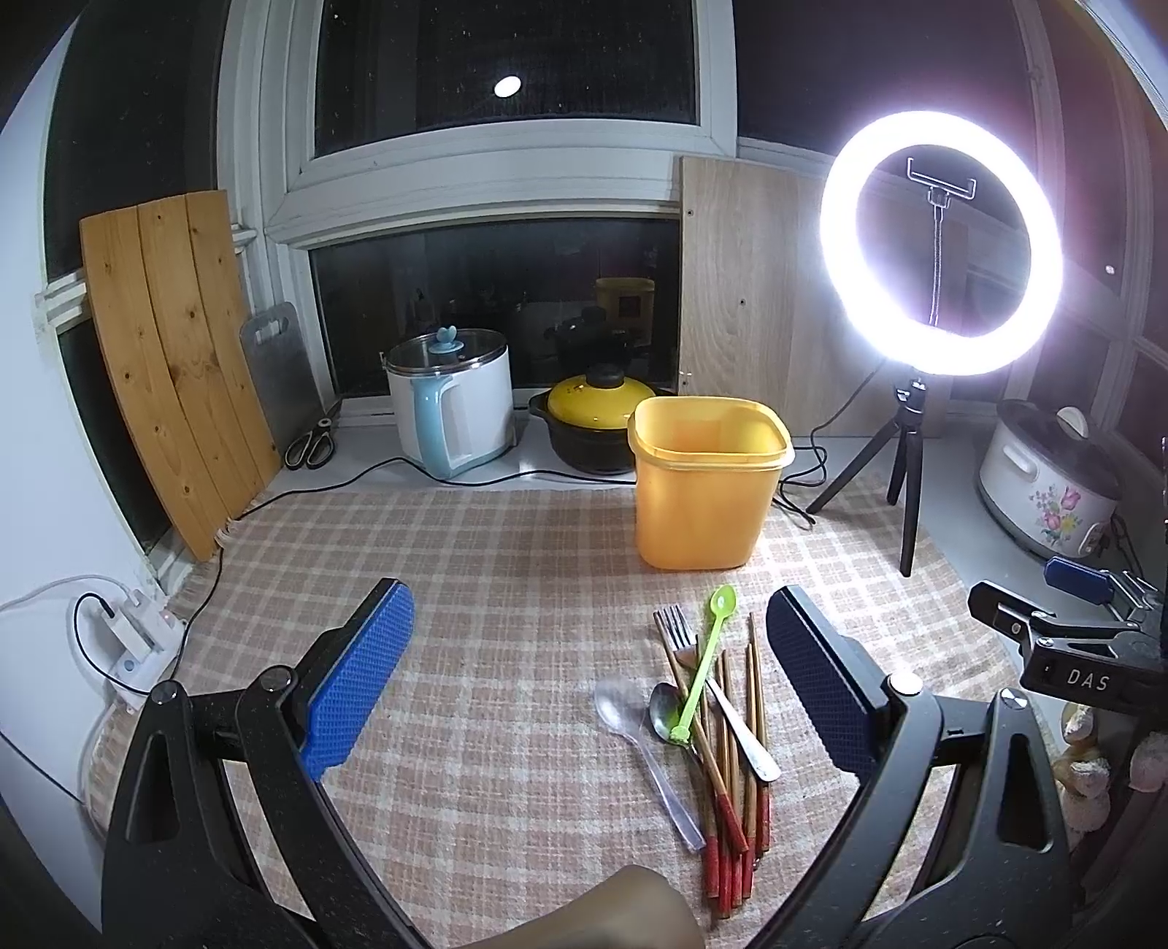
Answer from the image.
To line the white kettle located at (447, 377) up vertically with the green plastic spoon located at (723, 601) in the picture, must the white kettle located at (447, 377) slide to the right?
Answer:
yes
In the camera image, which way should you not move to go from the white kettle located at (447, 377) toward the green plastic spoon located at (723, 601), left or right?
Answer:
left
